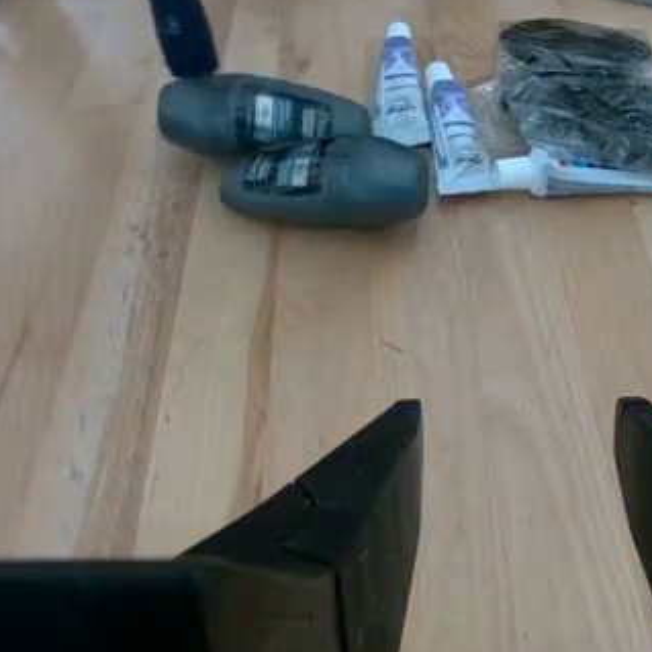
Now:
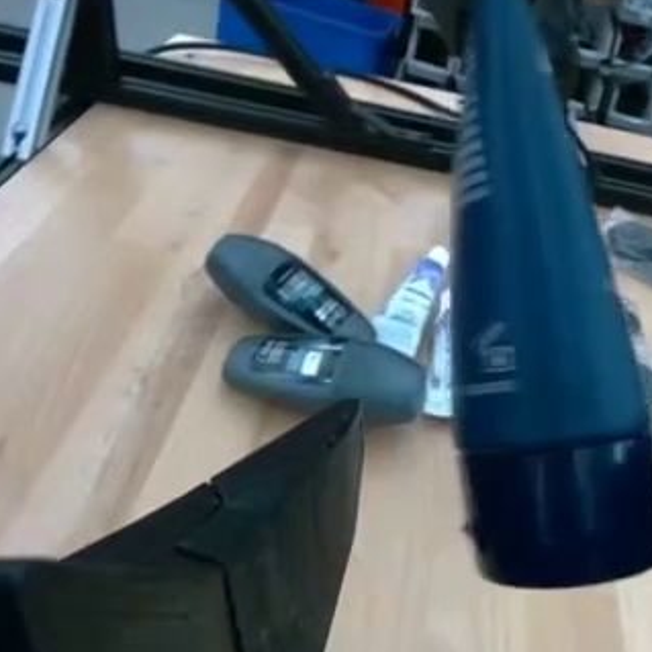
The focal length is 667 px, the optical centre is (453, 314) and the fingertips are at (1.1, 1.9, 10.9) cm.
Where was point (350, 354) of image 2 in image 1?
[340, 155]
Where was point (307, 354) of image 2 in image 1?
[295, 163]
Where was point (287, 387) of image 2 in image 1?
[285, 202]
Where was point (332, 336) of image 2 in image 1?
[318, 139]
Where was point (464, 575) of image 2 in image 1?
[510, 339]
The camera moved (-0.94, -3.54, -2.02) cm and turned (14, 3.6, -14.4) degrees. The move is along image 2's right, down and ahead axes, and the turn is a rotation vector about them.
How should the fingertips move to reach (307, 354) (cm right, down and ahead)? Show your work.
In image 1: (295, 163)
Lens distortion: small
Corrected for the turn = (295, 163) rotated by (-14, -3.6, 14.4) degrees = (278, 287)
Shift in y = 287 - 354 = -67 px
Pixels from centre = 287 - 314 = -27 px
Depth = (focal length · move down - pixels from centre · move ahead) / shift = (667 · (-3.54) - (-27) · (-2.02)) / (-67) = (-2361.18 - 54.54) / (-67) = -2415.72 / (-67) = 36.1 cm
Right of the camera = (x - centre x) · depth / focal length = (307 - 453) · 36.1 / 667 = -7.9 cm
Down from the camera = (y - centre y) · depth / focal length = (354 - 314) · 36.1 / 667 = 2.2 cm
Offset = (right, down, depth) - fingertips = (-7.9, 2.2, 36.1) - (1.1, 1.9, 10.9) = (-9.0, 0.3, 25.2) cm
Between the fingers? no
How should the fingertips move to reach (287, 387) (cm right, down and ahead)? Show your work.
In image 1: (285, 202)
Lens distortion: small
Corrected for the turn = (285, 202) rotated by (-14, -3.6, 14.4) degrees = (256, 321)
Shift in y = 321 - 387 = -66 px
Pixels from centre = 321 - 314 = 7 px
Depth = (focal length · move down - pixels from centre · move ahead) / shift = (667 · (-3.54) - 7 · (-2.02)) / (-66) = (-2361.18 - (-14.14)) / (-66) = -2347.04 / (-66) = 35.6 cm
Right of the camera = (x - centre x) · depth / focal length = (287 - 453) · 35.6 / 667 = -8.9 cm
Down from the camera = (y - centre y) · depth / focal length = (387 - 314) · 35.6 / 667 = 3.9 cm
Offset = (right, down, depth) - fingertips = (-8.9, 3.9, 35.6) - (1.1, 1.9, 10.9) = (-10.0, 2.0, 24.7) cm
Between the fingers? no
